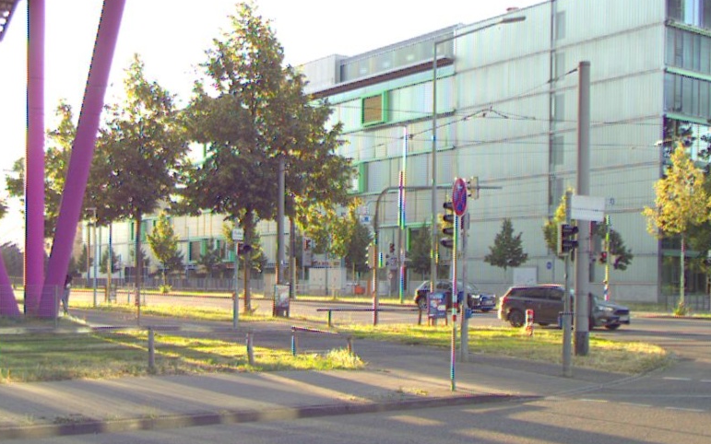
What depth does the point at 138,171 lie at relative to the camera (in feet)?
157

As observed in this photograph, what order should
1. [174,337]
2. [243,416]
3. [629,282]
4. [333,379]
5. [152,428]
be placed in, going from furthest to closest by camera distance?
[629,282] → [174,337] → [333,379] → [243,416] → [152,428]

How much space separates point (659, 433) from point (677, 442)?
2.13ft

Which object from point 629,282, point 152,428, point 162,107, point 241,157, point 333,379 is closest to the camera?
point 152,428

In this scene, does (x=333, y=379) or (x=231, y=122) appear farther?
(x=231, y=122)

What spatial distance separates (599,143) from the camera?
3281 inches

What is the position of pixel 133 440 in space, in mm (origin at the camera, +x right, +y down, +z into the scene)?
(-2204, 2090, 8705)

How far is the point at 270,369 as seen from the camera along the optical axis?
14865 mm

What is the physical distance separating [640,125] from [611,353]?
6346 centimetres

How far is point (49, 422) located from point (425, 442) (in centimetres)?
402

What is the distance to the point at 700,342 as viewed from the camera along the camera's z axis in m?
24.4

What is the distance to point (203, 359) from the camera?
1549cm

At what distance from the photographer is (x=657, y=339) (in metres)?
25.0

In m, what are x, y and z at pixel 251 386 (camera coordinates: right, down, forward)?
(-1.50, 2.25, 12.80)

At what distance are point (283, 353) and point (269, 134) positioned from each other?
20.7 m

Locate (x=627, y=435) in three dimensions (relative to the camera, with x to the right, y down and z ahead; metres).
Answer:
(2.82, 2.19, 10.15)

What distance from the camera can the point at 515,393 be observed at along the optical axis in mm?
14357

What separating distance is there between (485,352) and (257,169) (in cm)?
1862

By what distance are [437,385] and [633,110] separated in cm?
7097

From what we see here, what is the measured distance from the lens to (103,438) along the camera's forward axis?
8909 mm

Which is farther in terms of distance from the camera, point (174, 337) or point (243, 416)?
point (174, 337)

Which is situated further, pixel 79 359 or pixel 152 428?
pixel 79 359

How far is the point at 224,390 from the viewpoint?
1219 centimetres
